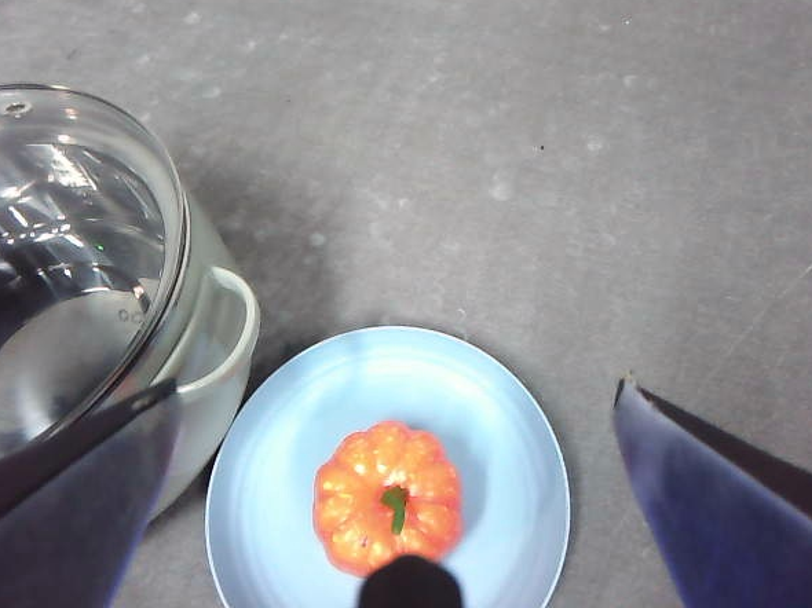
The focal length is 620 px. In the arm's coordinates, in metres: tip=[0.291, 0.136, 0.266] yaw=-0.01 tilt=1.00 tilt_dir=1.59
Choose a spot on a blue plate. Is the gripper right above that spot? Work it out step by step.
Blue plate: at (500, 429)
Going straight down, the gripper lands at: (412, 581)
Offset right in the picture ≈ 0.052 m
Offset up in the picture ≈ 0.086 m
Picture right, in the arm's axes = (cos(yaw), sin(yaw)) = (cos(-0.01), sin(-0.01)) = (1.000, -0.010)
Picture up, in the arm's axes = (-sin(yaw), cos(yaw)) = (0.010, 1.000)
Move = offset right * picture right + offset up * picture up = 0.052 * (1.000, -0.010) + 0.086 * (0.010, 1.000) = (0.053, 0.085) m
New position = tip + move = (0.291, 0.136) + (0.053, 0.085) = (0.344, 0.221) m
Length of the move = sqrt(0.053^2 + 0.085^2) = 0.100 m
Lined up (within 0.02 m)? 0.100 >= 0.02, so no
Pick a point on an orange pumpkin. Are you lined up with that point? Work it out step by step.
Orange pumpkin: at (387, 495)
Going straight down, the gripper lands at: (412, 581)
Offset right in the picture ≈ -0.012 m
Offset up in the picture ≈ 0.033 m
Picture right, in the arm's axes = (cos(yaw), sin(yaw)) = (cos(-0.01), sin(-0.01)) = (1.000, -0.010)
Picture up, in the arm's axes = (-sin(yaw), cos(yaw)) = (0.010, 1.000)
Move = offset right * picture right + offset up * picture up = -0.012 * (1.000, -0.010) + 0.033 * (0.010, 1.000) = (-0.012, 0.033) m
New position = tip + move = (0.291, 0.136) + (-0.012, 0.033) = (0.279, 0.169) m
Length of the move = sqrt((-0.012)^2 + 0.033^2) = 0.035 m
Lined up (within 0.02 m)? 0.035 >= 0.02, so no
